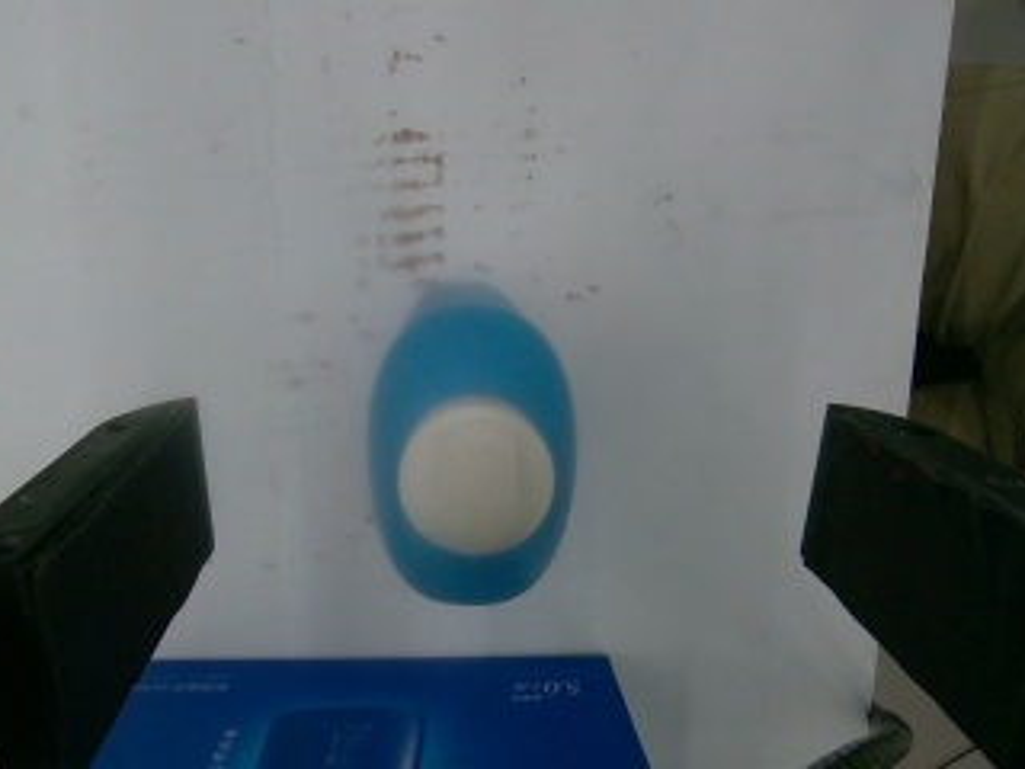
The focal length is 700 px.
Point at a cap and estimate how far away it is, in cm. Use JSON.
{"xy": [478, 479], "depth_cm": 14.2}
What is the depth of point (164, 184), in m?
0.32
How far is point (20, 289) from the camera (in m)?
0.33
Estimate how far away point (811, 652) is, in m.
0.37
